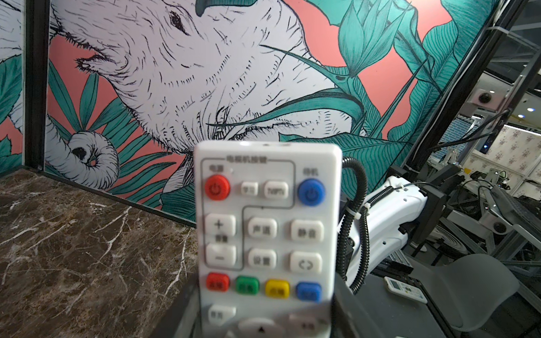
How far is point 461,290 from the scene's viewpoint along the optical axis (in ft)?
3.419

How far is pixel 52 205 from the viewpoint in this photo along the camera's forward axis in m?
0.547

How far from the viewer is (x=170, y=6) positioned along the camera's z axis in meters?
0.517

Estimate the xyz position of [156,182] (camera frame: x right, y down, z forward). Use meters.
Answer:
(-0.347, 0.035, 0.697)

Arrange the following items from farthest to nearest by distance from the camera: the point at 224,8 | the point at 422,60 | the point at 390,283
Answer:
1. the point at 390,283
2. the point at 422,60
3. the point at 224,8

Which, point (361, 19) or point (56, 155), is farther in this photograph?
point (56, 155)

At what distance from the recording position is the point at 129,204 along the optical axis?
2.121ft

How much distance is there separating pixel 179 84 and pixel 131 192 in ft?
1.175

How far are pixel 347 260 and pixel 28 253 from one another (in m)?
0.585

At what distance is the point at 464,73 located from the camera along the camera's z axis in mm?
567

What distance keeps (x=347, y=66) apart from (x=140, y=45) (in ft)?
1.705

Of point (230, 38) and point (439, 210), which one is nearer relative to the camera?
point (439, 210)

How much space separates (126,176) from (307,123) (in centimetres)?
55.8

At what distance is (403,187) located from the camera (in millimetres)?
393

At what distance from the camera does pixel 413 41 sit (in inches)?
21.47

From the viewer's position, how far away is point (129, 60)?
22.29 inches

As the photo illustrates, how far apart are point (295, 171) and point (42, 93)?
0.826 meters

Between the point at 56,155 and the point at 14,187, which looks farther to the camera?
the point at 56,155

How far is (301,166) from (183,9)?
23.88 inches

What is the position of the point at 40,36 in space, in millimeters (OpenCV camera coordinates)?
(-566, -304, 531)

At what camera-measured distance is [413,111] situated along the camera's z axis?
616 mm

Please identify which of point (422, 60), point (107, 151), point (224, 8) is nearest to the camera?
point (224, 8)

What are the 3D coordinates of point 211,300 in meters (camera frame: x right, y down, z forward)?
(-0.022, 0.045, 0.087)
